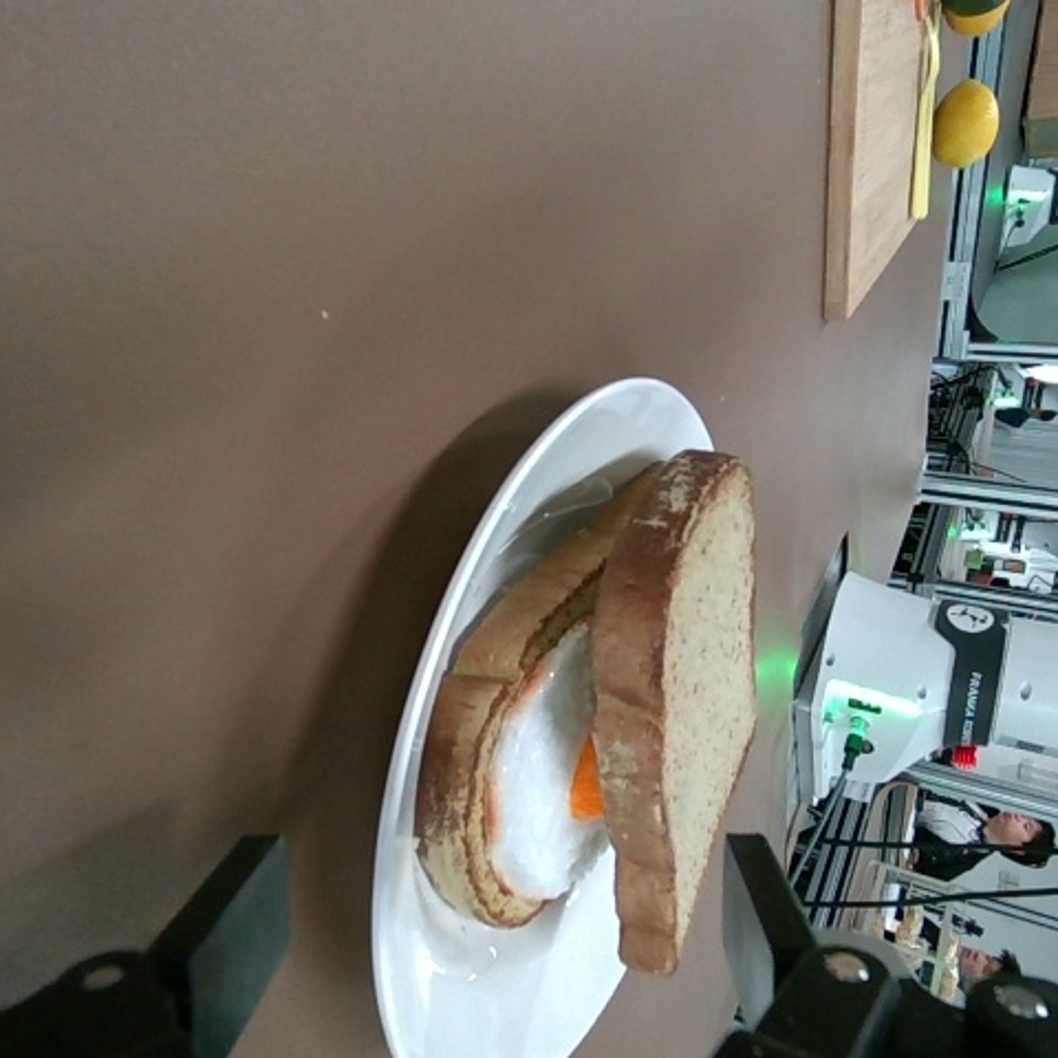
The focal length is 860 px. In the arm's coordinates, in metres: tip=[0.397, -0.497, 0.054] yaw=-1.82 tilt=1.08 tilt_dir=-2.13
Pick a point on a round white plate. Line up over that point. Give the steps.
Round white plate: pixel (468, 990)
Going straight down, the gripper lands at: (394, 818)
Error right in the image ≈ 0.037 m
Error up in the image ≈ -0.092 m
Image right, in the arm's axes = (cos(yaw), sin(yaw)) = (cos(-1.82), sin(-1.82)) = (-0.247, -0.969)
Image up, in the arm's axes = (-sin(yaw), cos(yaw)) = (0.969, -0.247)
Move = error right · image right + error up · image up = 0.037 · (-0.247, -0.969) + (-0.092) · (0.969, -0.247) = (-0.098, -0.013) m
Goal = tip + move = (0.397, -0.497) + (-0.098, -0.013) = (0.299, -0.510) m
Length of the move = √((-0.098)² + (-0.013)²) = 0.099 m
Already lined up (within 0.02 m)? 0.099 ≥ 0.02, so no
